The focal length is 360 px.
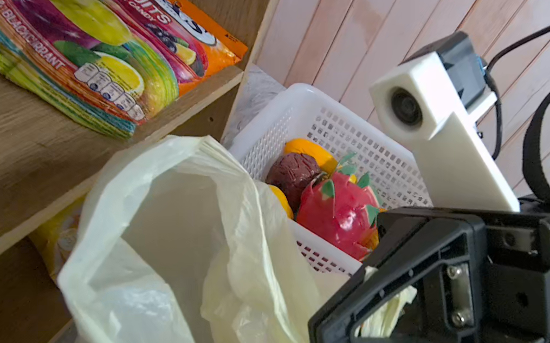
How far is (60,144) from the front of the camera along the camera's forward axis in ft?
0.786

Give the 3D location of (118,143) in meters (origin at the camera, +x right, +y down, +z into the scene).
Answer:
(-0.092, -0.015, 0.255)

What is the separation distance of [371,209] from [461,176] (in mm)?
270

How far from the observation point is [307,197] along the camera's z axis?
0.437 metres

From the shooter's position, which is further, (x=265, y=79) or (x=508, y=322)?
(x=265, y=79)

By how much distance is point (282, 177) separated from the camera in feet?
1.543

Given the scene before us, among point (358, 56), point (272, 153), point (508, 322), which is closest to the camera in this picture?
point (508, 322)

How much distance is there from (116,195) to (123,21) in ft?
0.613

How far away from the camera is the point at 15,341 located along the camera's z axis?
30.5cm

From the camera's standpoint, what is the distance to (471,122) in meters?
0.155

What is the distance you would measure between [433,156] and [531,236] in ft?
0.194

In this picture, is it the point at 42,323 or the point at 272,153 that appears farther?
the point at 272,153

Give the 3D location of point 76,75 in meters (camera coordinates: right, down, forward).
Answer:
(-0.112, -0.052, 0.251)

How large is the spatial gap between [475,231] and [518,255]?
22 mm

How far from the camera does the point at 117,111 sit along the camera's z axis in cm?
24.9

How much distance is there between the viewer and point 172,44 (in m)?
0.298

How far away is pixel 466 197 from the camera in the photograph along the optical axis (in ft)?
0.568

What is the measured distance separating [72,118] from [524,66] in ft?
2.218

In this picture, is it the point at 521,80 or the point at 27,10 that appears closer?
the point at 27,10

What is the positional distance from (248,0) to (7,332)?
11.89 inches

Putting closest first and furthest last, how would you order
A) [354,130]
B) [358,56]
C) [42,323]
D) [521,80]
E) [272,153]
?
[42,323]
[272,153]
[354,130]
[521,80]
[358,56]

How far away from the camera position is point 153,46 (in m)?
0.284

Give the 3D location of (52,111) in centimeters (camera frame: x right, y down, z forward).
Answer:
(-12.7, -3.2, 25.4)
